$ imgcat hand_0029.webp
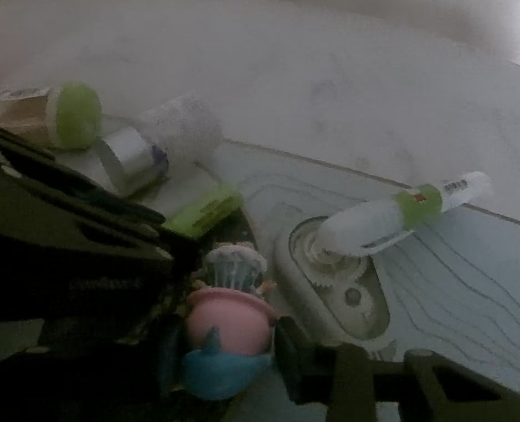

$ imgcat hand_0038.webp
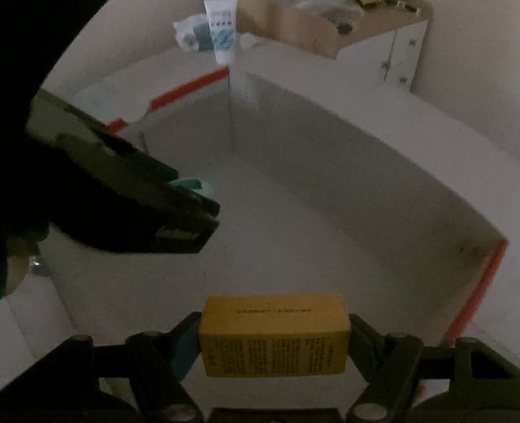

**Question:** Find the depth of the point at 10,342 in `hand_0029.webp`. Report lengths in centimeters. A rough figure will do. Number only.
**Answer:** 17

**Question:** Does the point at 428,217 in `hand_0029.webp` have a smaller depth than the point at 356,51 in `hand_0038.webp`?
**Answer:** Yep.

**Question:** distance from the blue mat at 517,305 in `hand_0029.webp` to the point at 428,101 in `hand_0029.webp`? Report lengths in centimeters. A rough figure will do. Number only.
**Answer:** 19

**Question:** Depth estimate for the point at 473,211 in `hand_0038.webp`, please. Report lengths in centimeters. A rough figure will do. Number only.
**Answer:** 18

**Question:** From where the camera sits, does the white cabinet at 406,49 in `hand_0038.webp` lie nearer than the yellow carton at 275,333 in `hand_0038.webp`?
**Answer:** Nope.

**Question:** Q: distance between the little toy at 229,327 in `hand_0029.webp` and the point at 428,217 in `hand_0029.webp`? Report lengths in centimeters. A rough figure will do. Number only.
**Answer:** 13

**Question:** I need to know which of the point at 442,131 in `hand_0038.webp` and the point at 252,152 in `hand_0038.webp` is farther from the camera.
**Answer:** point at 442,131 in `hand_0038.webp`

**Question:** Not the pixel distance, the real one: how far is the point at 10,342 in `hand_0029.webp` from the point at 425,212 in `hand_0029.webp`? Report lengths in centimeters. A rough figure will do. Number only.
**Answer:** 22

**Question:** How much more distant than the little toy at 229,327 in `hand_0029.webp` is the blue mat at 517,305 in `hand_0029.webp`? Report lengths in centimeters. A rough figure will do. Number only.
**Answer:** 6

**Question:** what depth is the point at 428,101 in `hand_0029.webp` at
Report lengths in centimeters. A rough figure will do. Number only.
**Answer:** 32

